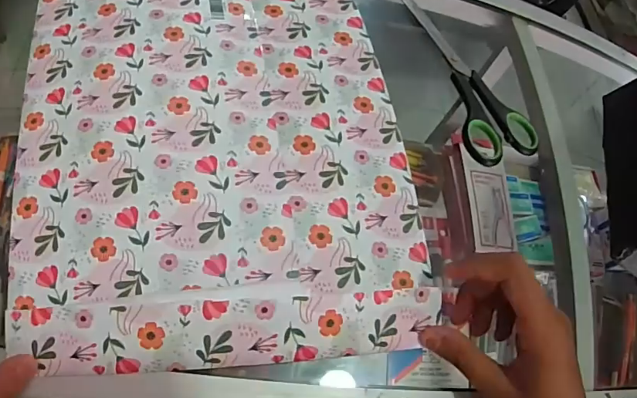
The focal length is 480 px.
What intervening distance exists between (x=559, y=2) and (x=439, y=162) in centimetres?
115.8

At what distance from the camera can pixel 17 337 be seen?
0.199 metres

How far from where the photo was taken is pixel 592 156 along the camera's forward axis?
361 millimetres

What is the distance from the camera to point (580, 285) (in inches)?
12.24

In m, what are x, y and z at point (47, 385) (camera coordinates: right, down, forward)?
(-0.134, 0.093, 0.197)

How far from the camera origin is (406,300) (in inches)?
10.04

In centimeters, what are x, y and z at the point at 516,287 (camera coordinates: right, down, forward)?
(10.2, 3.9, 22.4)

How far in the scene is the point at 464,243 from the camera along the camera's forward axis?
50.7 centimetres

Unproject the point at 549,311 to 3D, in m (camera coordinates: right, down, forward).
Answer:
(0.121, 0.050, 0.216)

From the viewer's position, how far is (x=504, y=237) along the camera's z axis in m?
0.505

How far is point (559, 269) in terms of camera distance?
324 millimetres

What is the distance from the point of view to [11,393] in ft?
0.611

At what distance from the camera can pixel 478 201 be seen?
511mm
